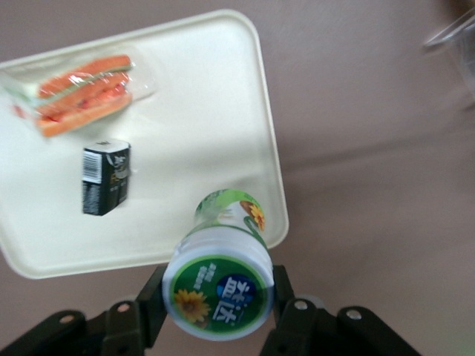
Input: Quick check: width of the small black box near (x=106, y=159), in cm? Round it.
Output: I'd put it at 5 cm.
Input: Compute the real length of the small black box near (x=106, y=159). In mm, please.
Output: It's about 80 mm long.
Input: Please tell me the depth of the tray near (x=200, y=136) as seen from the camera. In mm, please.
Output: About 327 mm.
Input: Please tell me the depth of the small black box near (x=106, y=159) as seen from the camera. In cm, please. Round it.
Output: Roughly 29 cm.
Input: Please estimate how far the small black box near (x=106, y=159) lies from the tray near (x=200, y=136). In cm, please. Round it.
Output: It comes to 10 cm.
